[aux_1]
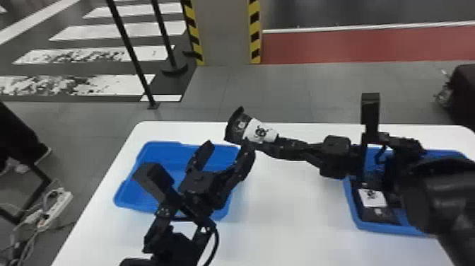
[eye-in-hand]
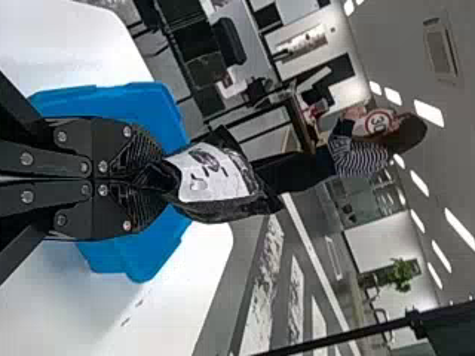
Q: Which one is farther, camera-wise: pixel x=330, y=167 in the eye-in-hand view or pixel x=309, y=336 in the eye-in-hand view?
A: pixel x=309, y=336 in the eye-in-hand view
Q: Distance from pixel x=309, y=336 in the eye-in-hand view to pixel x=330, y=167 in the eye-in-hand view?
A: 253 cm
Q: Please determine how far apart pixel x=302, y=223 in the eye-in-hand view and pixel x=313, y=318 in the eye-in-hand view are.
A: 153 cm
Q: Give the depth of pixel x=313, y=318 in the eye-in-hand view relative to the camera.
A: 403 cm
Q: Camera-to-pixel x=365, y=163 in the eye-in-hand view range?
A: 190 cm
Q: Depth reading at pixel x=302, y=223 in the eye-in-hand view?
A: 513 cm
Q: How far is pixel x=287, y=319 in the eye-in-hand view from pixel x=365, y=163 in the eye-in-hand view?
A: 201 cm
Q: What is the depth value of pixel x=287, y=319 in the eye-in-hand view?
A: 319 cm
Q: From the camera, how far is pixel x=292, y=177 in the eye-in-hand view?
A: 201 cm
